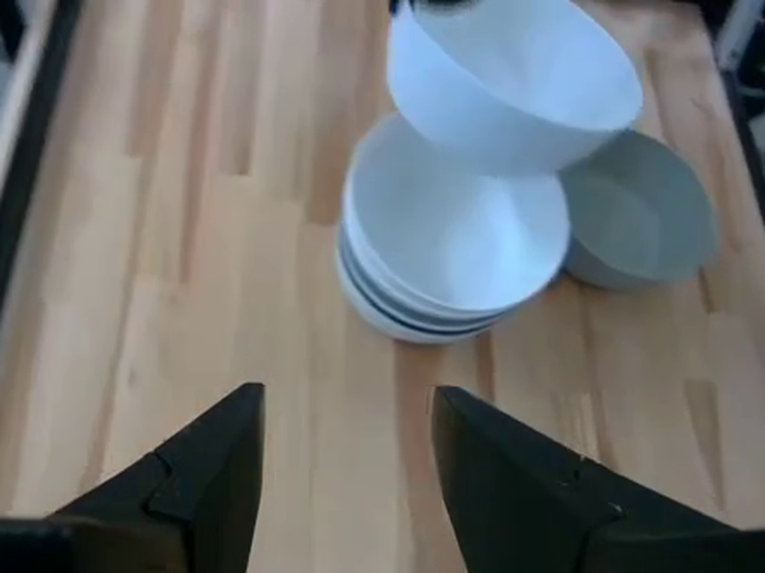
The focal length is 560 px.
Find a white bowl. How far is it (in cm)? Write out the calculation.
Position in the image: (455, 232)
Edge pixels: (346, 189), (557, 270)
Span in pixels = sqrt((557 - 346)**2 + (270 - 189)**2) = 226 px
Actual span ~ 15.2 cm
Distance from the camera = focal length * actual span / span in pixels = 560 * 15.2 / 226 = 37.7 cm
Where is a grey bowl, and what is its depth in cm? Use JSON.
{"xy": [643, 242], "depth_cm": 54.6}
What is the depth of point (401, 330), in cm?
42.8
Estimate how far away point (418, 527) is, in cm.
43.1
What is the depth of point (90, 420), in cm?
42.5
